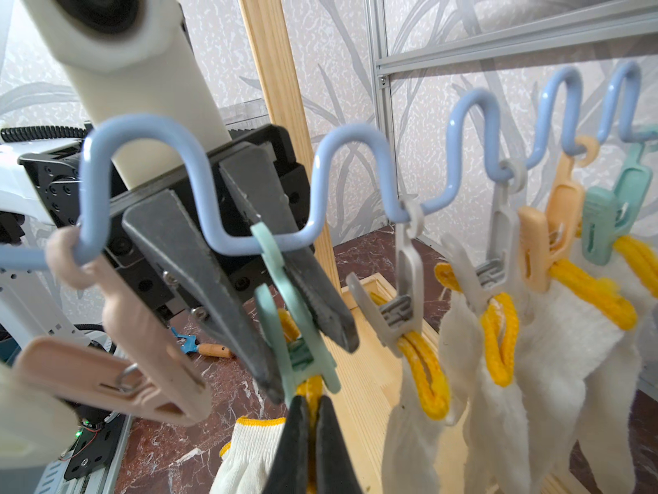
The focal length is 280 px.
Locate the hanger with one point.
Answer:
[352,130]

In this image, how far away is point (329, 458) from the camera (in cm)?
6.8

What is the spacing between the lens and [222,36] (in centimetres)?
57.9

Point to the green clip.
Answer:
[301, 356]

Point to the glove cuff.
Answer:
(310, 385)

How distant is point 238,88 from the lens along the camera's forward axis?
24.73 inches

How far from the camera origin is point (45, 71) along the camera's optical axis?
1.648 feet

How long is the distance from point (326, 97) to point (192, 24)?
321mm

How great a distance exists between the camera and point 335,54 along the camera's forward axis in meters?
0.670

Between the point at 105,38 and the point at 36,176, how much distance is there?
0.591ft

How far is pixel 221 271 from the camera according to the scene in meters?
0.085

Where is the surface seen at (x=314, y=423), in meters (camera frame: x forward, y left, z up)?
(0.081, 0.005, -0.048)

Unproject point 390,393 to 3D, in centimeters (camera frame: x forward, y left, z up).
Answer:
(42.2, -9.0, -20.4)

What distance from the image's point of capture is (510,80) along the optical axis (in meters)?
0.443

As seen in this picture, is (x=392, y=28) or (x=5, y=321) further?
(x=392, y=28)

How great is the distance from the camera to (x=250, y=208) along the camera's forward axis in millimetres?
100

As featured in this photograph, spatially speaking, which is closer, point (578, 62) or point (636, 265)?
point (636, 265)

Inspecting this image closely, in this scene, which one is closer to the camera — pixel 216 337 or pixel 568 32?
pixel 216 337

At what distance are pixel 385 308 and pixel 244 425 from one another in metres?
0.361

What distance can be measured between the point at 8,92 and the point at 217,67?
1.314 ft
